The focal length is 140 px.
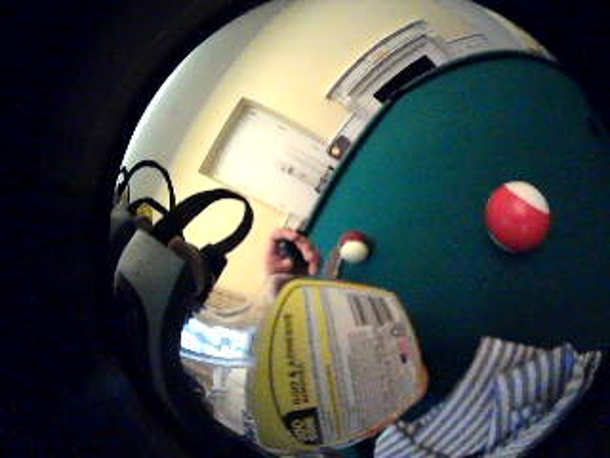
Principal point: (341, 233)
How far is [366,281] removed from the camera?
25.4cm

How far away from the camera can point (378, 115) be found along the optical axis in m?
0.72

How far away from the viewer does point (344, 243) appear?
0.27 meters
